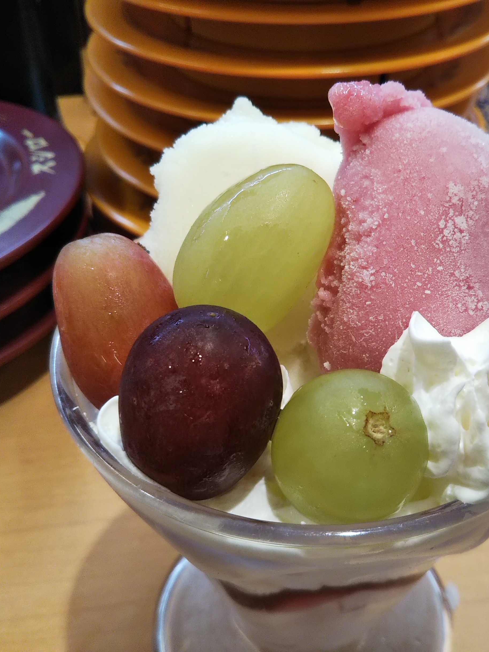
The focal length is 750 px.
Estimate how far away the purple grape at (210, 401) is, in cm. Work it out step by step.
Edge pixels: (201, 305), (201, 499)
Real span ≈ 2.9 cm
Apparent span = 499 - 305 = 194 px
Distance = focal length * real span / apparent span = 750 * 2.9 / 194 = 11.2 cm
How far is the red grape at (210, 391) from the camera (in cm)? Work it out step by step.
Edge pixels: (200, 305), (200, 499)
Real span ≈ 2.9 cm
Apparent span = 499 - 305 = 194 px
Distance = focal length * real span / apparent span = 750 * 2.9 / 194 = 11.2 cm
